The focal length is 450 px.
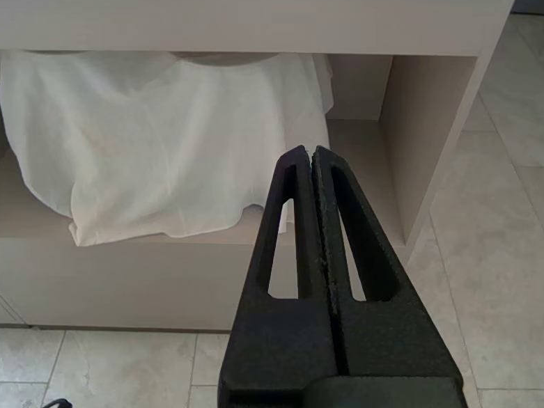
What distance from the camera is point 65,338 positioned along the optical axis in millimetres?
1112

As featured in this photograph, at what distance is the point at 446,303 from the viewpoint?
117.3cm

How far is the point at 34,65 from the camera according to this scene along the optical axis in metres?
0.645

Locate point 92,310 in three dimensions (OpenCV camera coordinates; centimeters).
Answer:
(-40.0, 23.8, 102.8)

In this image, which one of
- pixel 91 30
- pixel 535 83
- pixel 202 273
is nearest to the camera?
pixel 91 30

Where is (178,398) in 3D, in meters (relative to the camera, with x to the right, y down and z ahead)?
(-0.209, 0.436, 1.039)

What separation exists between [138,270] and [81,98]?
0.353 meters

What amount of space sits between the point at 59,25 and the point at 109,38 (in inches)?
2.07

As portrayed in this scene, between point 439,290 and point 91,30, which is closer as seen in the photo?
point 91,30

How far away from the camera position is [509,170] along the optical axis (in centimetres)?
142.4

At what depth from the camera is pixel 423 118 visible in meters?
0.697

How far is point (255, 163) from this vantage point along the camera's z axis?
0.750 meters

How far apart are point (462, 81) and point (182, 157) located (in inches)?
16.77

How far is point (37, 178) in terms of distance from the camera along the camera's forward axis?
30.99 inches

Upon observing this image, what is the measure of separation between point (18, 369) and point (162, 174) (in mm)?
677

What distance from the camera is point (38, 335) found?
3.663ft

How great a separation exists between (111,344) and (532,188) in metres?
1.275

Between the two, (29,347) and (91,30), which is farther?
(29,347)

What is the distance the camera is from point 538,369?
108.3 centimetres

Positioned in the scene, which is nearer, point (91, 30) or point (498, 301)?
point (91, 30)

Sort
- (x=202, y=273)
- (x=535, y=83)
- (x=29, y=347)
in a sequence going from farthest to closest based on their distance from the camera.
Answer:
1. (x=535, y=83)
2. (x=29, y=347)
3. (x=202, y=273)

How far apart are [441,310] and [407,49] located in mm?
841

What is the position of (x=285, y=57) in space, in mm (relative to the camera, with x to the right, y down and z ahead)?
(20, -209, 639)
